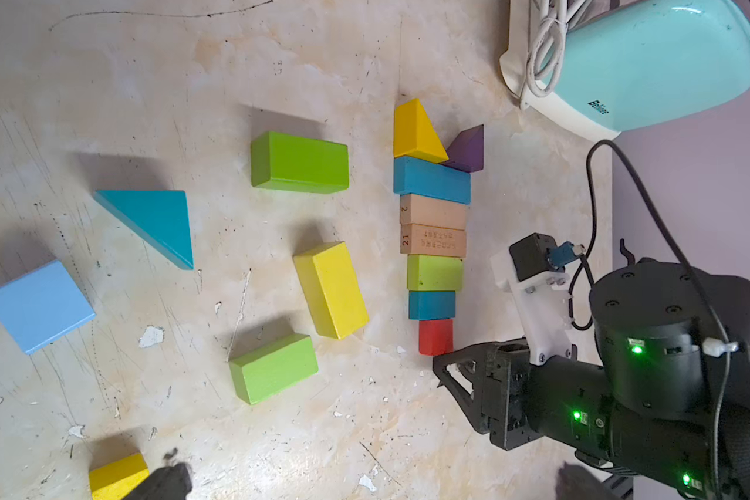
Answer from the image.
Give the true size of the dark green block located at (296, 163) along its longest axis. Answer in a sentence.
Physically, the dark green block located at (296, 163) is about 2.6 inches in length.
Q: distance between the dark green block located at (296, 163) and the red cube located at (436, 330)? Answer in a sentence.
From the dark green block located at (296, 163) to the red cube located at (436, 330) it is 7.5 inches.
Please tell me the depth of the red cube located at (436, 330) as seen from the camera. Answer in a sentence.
The z-distance from the camera to the red cube located at (436, 330) is 14.1 inches.
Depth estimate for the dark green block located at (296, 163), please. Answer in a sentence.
In camera coordinates, the dark green block located at (296, 163) has a depth of 10.0 inches.
